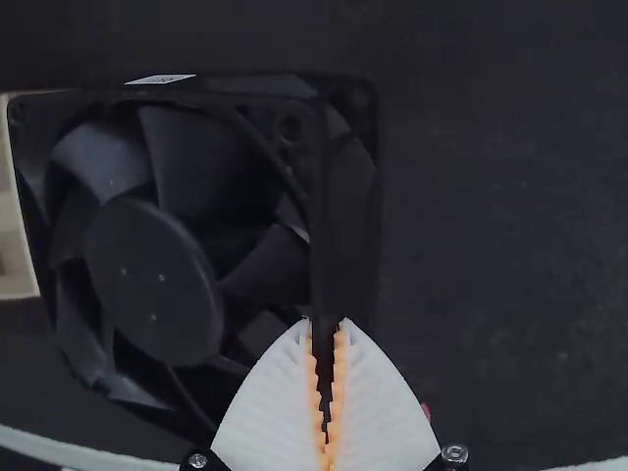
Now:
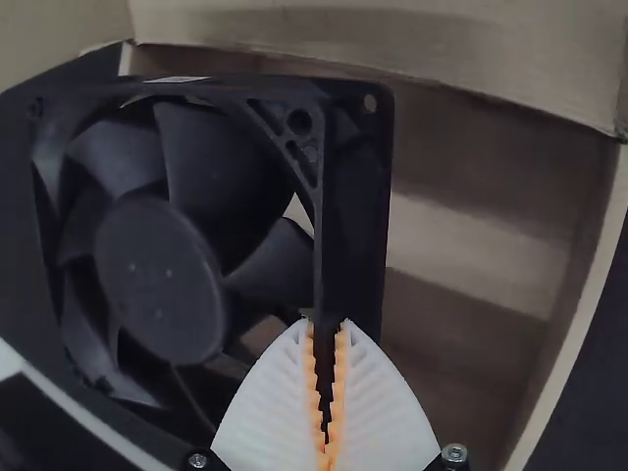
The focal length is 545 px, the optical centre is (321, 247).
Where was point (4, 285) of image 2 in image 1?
out of view
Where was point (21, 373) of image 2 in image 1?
out of view
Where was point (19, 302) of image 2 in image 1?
out of view
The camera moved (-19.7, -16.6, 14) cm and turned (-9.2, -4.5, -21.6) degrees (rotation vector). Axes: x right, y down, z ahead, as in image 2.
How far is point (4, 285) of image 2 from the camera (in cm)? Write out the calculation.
Same point in image 1: out of view, so can't triangulate
Depth by eye: about 45.1 cm
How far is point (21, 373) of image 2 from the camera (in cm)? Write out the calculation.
Same point in image 1: out of view, so can't triangulate
Depth by eye: about 47.2 cm
